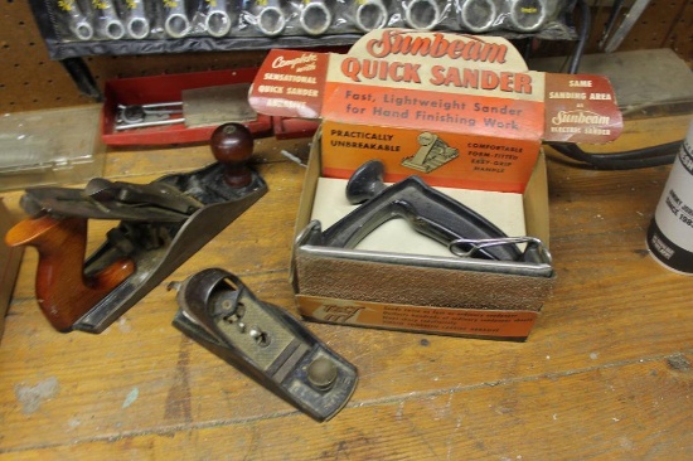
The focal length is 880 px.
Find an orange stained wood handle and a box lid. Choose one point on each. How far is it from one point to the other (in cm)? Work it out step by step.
Orange stained wood handle: pixel (66, 268), depth ≈ 60.6 cm
Box lid: pixel (436, 90), depth ≈ 65.1 cm
Gap across the image ≈ 28.9 cm
Depth gap = 65.1 − 60.6 = 4.5 cm
Straight-line distance = √(gap across the image² + depth gap²) = √(28.9² + 4.5²) = 29.2 cm
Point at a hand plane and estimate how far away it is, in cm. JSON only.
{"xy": [136, 234], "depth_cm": 65.8}
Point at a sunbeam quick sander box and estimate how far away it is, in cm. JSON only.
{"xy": [441, 145], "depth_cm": 66.1}
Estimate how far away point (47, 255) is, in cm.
59.5
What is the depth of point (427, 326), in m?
0.631
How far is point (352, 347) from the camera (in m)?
0.632
